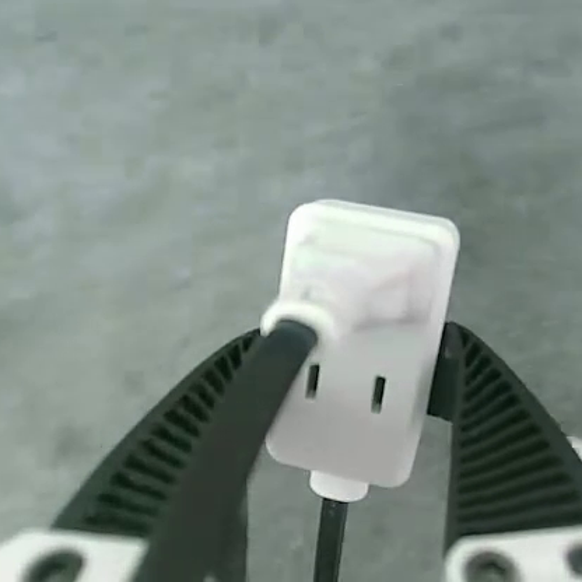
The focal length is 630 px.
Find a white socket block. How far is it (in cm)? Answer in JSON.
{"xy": [368, 277], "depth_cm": 11.8}
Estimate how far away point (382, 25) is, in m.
0.208
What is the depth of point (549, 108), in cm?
21.2
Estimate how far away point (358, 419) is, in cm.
12.2
